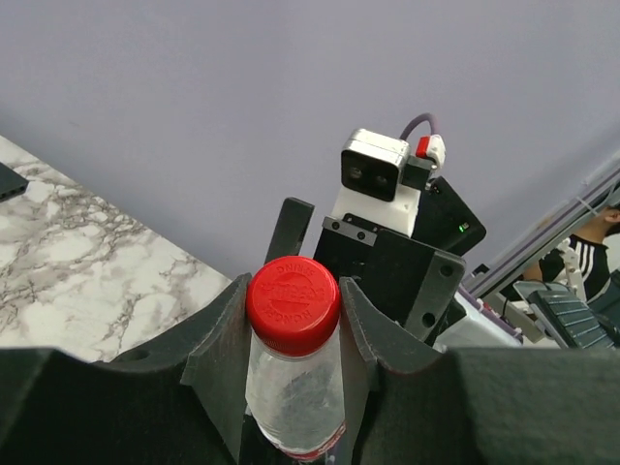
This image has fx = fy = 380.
The depth of pixel <87, 317> exceeds that of pixel <381, 191> by 25 cm.
Between pixel <364, 156> and pixel <63, 279>, the one that comes first in depth is pixel <364, 156>.
The camera sees pixel <440, 71> at a depth of 58 cm.
Of the pair pixel <141, 174> and pixel <165, 340>, the one farther out is pixel <141, 174>.
